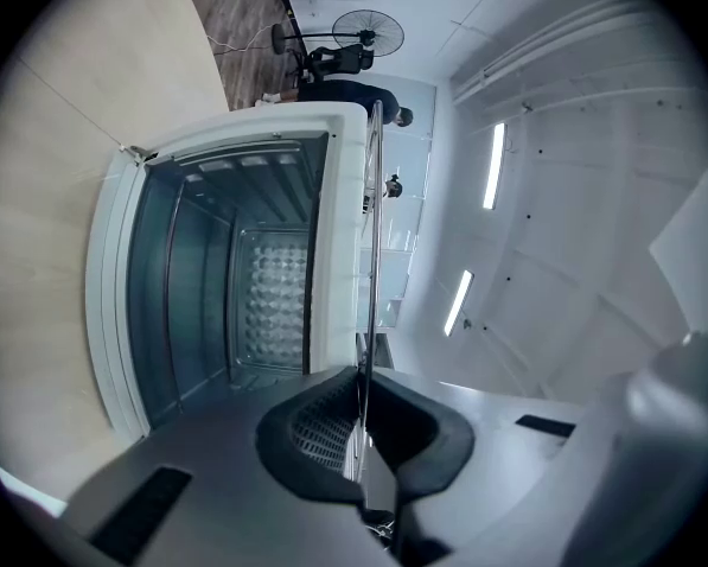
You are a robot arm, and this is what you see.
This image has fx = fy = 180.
**Question:** How far into the scene is the surface at [422, 198], counting from the camera in millimetres?
**Answer:** 3105

**Question:** Is the surface at [409, 222] at less than 1000 millimetres from the camera? (yes/no)
**Answer:** no

**Question:** Check whether the surface at [431, 165] lies at a greater depth than the surface at [295, 216]. (yes/no)
**Answer:** yes

**Question:** Guess how far the surface at [345, 125] is from the lens. [millimetres]
**Answer:** 105

**Question:** Distance, the surface at [422, 198] to the surface at [409, 222] in millimetres?
**Answer:** 522

**Question:** How much distance separates the camera from the surface at [294, 322] in millimetres?
**Answer:** 352

